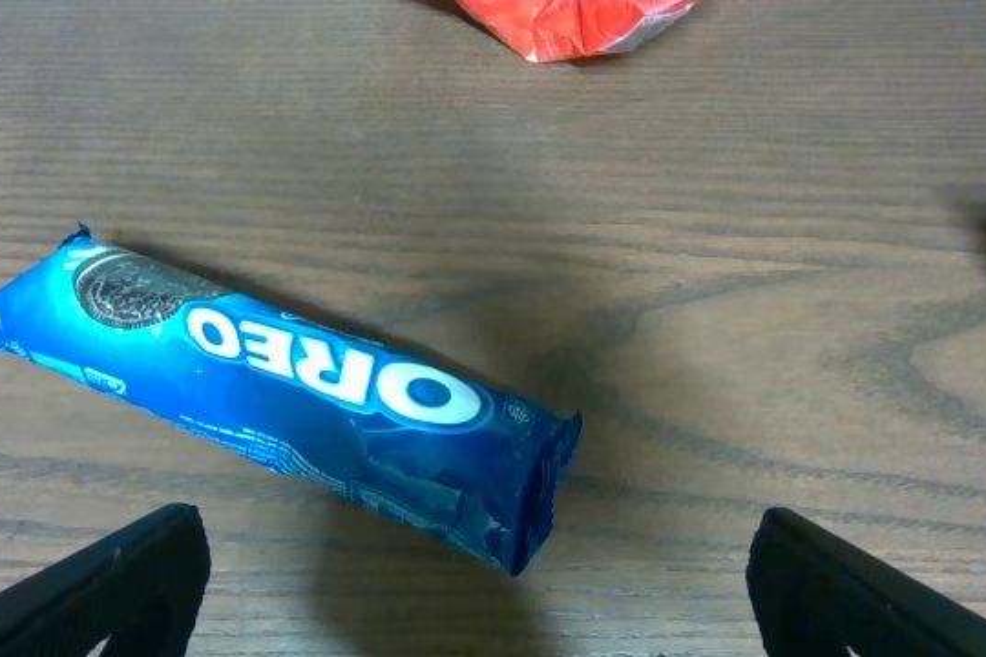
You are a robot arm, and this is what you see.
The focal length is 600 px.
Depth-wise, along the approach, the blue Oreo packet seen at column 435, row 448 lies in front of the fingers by 6 centimetres.
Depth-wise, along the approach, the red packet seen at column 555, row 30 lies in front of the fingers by 20 centimetres.
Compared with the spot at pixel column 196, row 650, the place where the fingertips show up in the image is higher.
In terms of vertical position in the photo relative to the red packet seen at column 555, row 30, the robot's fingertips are further down.
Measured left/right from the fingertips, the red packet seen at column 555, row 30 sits 3 centimetres right.
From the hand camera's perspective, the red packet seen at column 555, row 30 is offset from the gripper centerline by 8 centimetres up.
